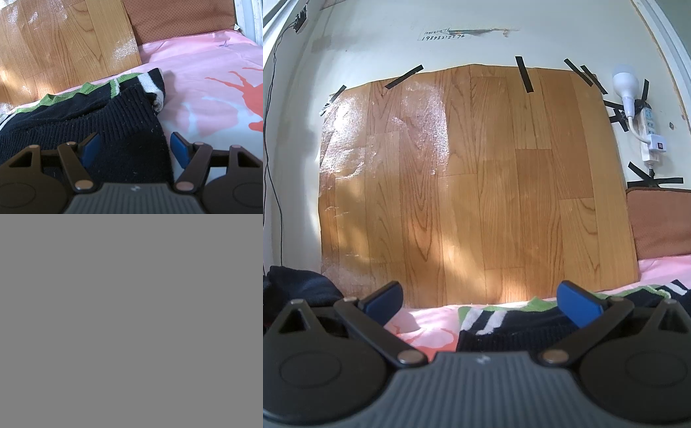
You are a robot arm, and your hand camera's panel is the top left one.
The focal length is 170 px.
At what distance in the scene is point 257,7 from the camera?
308 millimetres

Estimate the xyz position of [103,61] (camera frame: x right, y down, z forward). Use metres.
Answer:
(-0.074, -0.119, 0.432)

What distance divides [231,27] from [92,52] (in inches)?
15.03

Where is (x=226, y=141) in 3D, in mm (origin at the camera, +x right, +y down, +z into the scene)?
(91, 34, 144)

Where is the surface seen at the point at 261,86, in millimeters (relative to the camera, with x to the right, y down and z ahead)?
(188, -27, 192)

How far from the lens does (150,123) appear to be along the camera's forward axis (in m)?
0.182

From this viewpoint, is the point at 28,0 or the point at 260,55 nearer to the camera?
the point at 260,55

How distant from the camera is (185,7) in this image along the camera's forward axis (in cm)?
35.0

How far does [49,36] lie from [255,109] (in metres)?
0.494

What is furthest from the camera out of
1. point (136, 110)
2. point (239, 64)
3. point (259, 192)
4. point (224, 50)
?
point (224, 50)

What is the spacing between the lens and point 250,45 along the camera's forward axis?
31.5cm

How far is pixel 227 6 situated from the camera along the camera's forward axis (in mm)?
335

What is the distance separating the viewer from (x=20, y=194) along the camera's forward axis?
0.048 meters

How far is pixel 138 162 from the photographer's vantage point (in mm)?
157

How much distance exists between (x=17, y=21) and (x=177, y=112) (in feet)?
1.684

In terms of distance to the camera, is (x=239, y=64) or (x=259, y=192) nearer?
(x=259, y=192)

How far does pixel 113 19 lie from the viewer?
0.381 m

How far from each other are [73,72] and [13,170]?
43.1 cm

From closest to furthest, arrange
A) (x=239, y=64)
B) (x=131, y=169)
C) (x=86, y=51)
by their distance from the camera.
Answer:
(x=131, y=169), (x=239, y=64), (x=86, y=51)

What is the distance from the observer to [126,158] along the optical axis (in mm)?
165

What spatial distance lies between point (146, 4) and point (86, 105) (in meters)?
0.279

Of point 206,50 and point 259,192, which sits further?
point 206,50

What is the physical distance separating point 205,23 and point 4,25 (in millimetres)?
599
